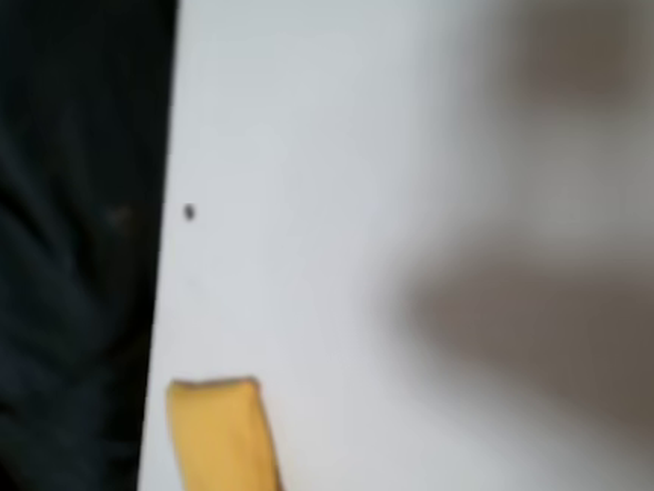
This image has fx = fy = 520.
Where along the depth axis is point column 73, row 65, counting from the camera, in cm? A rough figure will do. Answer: That's 33 cm.
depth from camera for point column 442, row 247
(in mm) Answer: I'd say 172 mm.
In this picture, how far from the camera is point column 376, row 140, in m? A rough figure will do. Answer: 0.18 m from the camera.
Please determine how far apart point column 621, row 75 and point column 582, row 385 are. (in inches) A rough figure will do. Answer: Around 3 in.
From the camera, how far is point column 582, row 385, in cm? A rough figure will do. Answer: 15 cm from the camera.
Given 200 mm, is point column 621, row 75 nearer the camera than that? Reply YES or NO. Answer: YES
